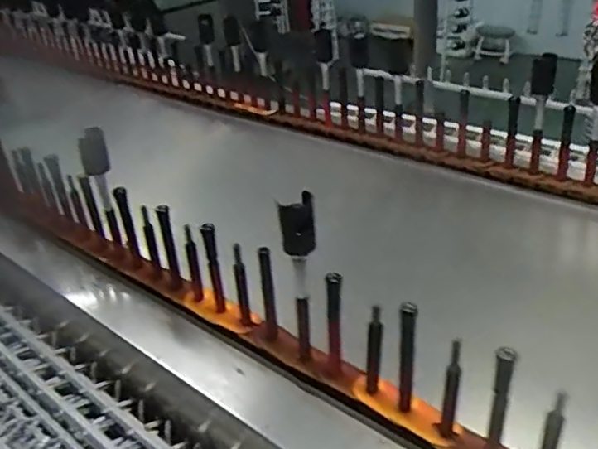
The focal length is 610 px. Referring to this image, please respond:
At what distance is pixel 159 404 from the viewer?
93.5 cm

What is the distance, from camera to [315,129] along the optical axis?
4.978 ft

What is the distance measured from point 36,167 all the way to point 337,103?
0.799m

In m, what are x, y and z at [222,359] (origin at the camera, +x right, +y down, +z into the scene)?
(-0.107, 0.187, 0.854)

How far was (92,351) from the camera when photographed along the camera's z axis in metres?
1.037

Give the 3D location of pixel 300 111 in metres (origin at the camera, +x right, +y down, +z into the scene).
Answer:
(0.003, -0.298, 1.618)

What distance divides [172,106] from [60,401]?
1.115 meters

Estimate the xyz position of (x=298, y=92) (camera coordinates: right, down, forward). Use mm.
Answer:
(-1, -395, 1834)

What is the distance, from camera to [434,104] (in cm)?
160.8

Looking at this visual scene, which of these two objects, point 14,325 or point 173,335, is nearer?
point 173,335

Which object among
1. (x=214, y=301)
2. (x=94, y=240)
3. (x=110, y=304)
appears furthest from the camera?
(x=94, y=240)

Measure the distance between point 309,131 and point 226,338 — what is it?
0.794 meters

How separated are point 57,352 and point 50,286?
121mm

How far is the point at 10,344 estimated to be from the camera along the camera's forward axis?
1.081m

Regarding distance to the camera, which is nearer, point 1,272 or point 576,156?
point 1,272

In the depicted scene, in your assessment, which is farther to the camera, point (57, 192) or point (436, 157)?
point (436, 157)

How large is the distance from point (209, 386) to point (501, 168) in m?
0.726

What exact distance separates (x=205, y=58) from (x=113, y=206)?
84.7cm

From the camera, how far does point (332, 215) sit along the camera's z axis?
1.406 m

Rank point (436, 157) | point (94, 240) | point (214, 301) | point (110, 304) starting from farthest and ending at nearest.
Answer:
point (436, 157)
point (94, 240)
point (110, 304)
point (214, 301)

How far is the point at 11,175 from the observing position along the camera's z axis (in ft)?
4.129

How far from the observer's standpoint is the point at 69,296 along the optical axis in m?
1.059

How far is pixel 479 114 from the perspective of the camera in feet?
4.330
